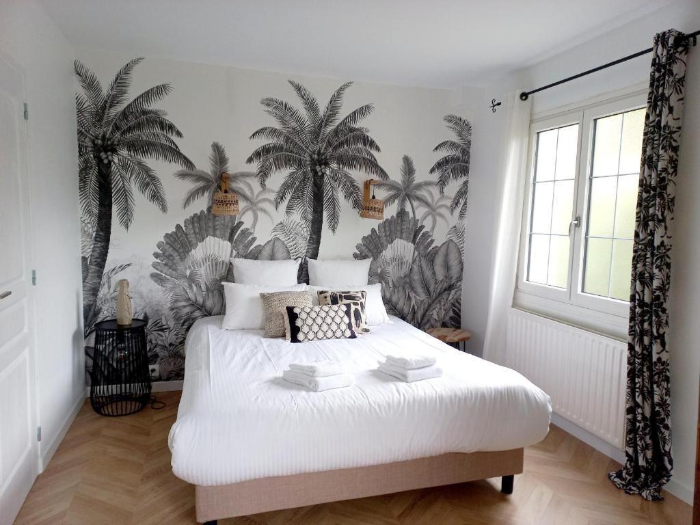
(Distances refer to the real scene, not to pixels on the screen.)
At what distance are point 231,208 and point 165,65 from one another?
1.21 metres

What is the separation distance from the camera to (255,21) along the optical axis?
300cm

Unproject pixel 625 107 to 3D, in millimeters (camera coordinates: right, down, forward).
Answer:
(1697, -955, 3000)

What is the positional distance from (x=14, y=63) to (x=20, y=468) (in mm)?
1991

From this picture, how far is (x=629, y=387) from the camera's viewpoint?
8.88ft

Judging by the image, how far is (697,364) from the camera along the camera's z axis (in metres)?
2.54

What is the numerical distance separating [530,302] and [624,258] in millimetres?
901

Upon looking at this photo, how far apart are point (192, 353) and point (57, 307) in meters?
0.92

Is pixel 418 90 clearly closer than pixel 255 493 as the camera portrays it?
No

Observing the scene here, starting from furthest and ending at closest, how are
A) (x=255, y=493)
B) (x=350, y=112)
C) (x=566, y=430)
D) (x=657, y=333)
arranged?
(x=350, y=112)
(x=566, y=430)
(x=657, y=333)
(x=255, y=493)

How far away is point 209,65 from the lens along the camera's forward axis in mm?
3883

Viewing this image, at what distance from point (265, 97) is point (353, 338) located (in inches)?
83.0

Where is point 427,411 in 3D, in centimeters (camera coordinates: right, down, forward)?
(38, 73, 237)

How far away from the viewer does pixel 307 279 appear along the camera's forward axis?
423 cm

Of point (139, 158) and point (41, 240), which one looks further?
point (139, 158)

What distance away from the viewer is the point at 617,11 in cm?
277

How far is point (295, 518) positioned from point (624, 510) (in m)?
1.68

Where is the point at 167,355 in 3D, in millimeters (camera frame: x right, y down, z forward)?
(-1488, 757, 3973)

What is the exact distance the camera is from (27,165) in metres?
2.56

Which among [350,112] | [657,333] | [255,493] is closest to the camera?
[255,493]

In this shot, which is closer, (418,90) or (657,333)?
(657,333)

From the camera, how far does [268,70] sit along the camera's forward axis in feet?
13.1

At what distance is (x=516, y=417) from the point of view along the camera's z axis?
250cm
